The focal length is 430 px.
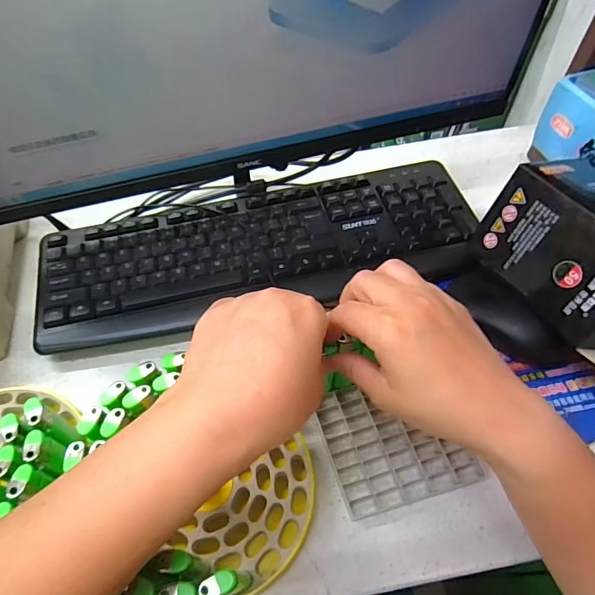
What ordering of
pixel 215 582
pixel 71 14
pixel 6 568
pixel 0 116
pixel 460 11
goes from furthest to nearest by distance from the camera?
pixel 460 11, pixel 0 116, pixel 71 14, pixel 215 582, pixel 6 568

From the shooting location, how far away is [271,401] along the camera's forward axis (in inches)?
7.43

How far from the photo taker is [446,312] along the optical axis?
242mm

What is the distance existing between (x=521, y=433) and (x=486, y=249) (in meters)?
0.217

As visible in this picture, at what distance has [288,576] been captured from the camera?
280 millimetres

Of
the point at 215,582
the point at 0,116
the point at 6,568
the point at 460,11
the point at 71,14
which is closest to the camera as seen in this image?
the point at 6,568

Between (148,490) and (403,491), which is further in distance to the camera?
(403,491)

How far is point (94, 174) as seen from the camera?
0.355m

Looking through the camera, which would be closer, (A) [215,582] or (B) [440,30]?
(A) [215,582]

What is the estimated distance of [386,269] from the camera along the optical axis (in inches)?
10.59

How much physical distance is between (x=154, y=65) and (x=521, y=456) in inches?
13.21

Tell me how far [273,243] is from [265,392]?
9.86 inches

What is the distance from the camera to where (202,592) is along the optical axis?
202 mm

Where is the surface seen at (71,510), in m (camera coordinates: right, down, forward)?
(-0.089, 0.085, 0.158)

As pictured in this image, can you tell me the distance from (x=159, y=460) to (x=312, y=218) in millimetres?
321

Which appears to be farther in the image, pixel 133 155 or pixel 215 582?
pixel 133 155

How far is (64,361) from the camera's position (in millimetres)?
378

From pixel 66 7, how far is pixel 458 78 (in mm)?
304

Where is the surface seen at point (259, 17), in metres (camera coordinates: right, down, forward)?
(-0.026, -0.185, 0.304)

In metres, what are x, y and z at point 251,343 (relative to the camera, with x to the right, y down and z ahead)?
(-0.022, 0.023, 0.202)

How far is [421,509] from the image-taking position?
1.010 ft

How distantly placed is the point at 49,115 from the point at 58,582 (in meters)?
0.305

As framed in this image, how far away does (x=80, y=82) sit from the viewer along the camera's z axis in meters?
0.302
